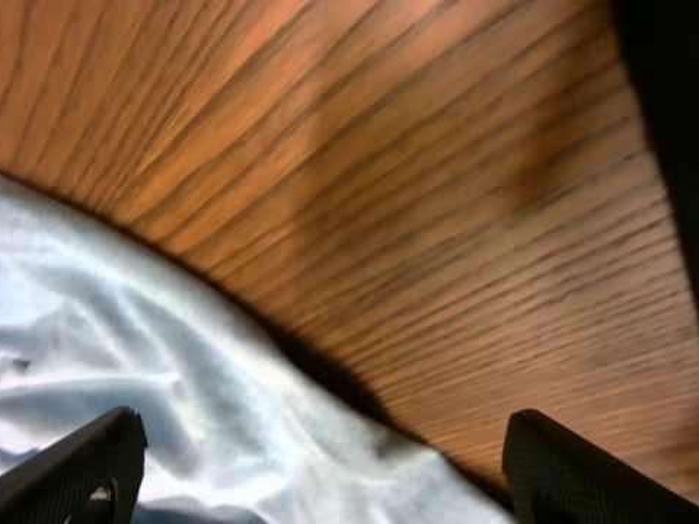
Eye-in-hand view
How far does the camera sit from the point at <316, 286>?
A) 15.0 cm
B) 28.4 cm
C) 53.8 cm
A

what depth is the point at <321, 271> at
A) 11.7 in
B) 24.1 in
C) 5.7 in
C

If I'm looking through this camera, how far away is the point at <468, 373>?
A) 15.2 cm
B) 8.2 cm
A

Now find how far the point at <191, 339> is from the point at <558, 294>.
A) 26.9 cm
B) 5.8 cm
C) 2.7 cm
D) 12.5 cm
D

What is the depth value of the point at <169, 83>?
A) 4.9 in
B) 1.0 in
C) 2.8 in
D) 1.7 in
A

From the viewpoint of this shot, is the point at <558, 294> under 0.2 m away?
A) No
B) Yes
B

